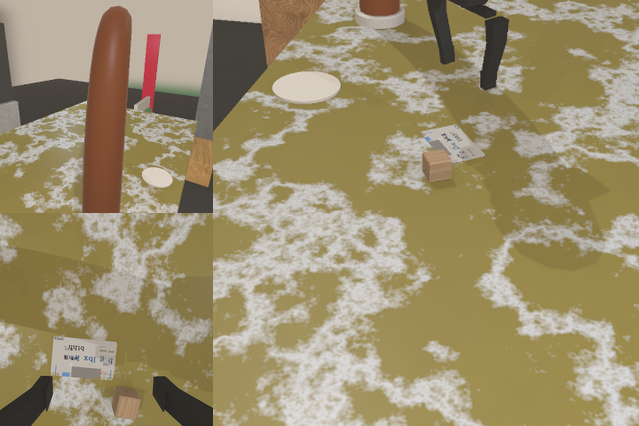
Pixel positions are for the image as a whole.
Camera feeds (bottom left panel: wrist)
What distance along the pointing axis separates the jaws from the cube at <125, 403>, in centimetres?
7.0cm

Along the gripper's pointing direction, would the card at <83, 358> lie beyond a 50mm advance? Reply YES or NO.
YES

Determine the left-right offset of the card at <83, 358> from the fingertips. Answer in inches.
left: 0.7in

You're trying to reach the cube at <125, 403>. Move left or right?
right

